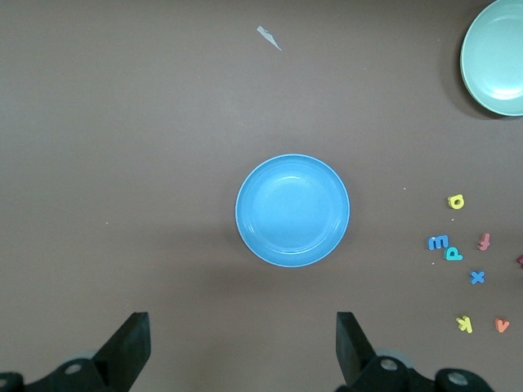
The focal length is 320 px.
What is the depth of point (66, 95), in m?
0.53
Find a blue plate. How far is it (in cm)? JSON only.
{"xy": [292, 209], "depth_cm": 56.3}
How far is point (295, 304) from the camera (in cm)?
59.2
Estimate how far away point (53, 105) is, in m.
0.53
